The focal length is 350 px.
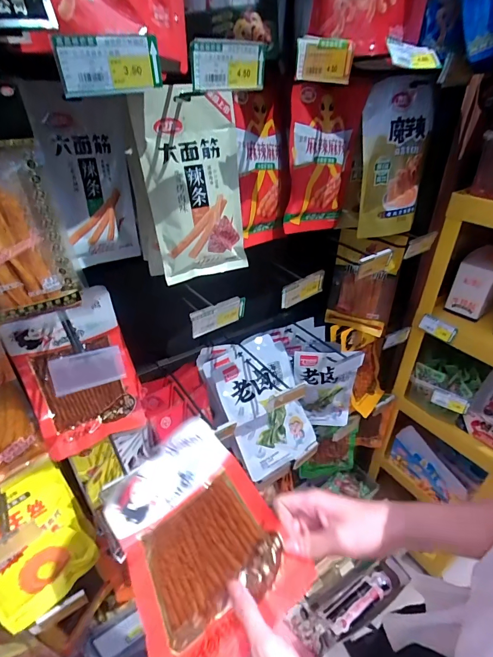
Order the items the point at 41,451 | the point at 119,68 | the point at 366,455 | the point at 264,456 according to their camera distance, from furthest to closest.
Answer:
1. the point at 366,455
2. the point at 264,456
3. the point at 41,451
4. the point at 119,68

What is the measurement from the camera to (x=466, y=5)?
1.655ft

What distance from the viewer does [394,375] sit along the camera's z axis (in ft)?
3.514

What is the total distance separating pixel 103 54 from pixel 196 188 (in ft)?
0.715

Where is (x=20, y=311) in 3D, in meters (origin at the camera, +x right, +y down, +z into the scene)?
(-0.259, -0.020, 0.405)

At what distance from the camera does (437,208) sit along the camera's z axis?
2.989 feet

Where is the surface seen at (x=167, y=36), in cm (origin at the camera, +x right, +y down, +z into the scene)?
(-8.3, -30.8, 37.3)

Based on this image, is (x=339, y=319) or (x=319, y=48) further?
(x=339, y=319)

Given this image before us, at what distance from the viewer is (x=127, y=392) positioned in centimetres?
69.8

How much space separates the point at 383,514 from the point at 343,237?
62.0 cm

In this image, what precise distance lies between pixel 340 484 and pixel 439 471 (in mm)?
335

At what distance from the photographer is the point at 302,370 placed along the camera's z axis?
892 mm

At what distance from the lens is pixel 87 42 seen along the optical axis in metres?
0.299

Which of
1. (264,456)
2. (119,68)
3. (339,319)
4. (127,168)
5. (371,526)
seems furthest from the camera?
(339,319)

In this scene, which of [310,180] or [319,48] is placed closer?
[319,48]

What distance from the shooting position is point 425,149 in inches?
28.28

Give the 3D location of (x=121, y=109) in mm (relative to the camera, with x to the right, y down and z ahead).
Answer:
(-171, -299, 483)

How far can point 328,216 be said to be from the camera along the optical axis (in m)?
0.742

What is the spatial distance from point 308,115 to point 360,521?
0.648m

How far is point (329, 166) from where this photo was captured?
67.4 centimetres

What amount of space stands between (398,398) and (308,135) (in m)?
0.807

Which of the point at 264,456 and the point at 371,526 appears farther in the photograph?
the point at 264,456

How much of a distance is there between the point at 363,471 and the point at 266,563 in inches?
43.01
